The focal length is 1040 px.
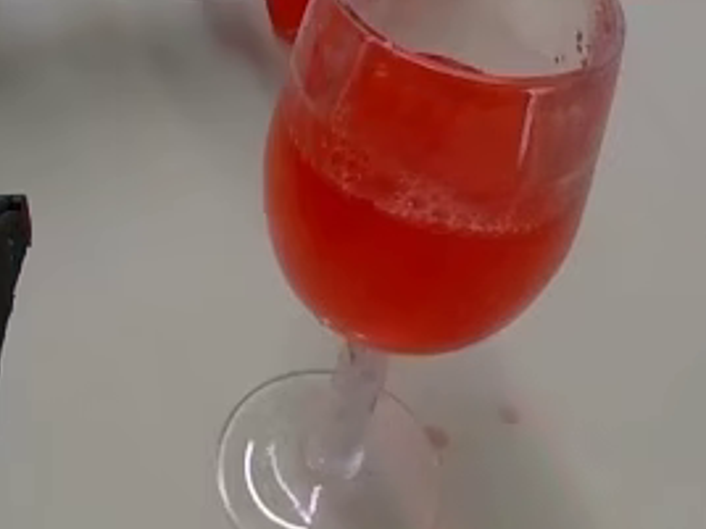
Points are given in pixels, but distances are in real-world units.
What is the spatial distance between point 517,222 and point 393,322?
0.113 feet

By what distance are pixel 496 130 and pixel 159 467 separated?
165mm

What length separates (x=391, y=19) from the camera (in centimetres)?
22.2

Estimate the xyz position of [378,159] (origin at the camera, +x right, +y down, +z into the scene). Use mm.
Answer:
(5, -20, 195)

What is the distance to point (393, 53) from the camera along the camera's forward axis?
18.3cm

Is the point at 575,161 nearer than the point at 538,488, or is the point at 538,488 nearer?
the point at 575,161

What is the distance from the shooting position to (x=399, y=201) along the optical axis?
19.9 centimetres

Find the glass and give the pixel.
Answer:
[422,203]

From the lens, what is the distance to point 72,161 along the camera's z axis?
0.374 m

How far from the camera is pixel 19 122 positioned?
1.255 feet

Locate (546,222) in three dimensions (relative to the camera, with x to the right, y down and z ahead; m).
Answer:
(0.038, -0.009, 0.210)

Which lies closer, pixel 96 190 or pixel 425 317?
pixel 425 317

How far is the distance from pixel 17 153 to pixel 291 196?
0.194 m

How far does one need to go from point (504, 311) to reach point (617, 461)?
13.6 centimetres

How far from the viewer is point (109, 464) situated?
305mm

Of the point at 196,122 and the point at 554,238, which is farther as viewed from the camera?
the point at 196,122

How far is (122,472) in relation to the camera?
304 millimetres

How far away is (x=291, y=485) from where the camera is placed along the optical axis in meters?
0.311
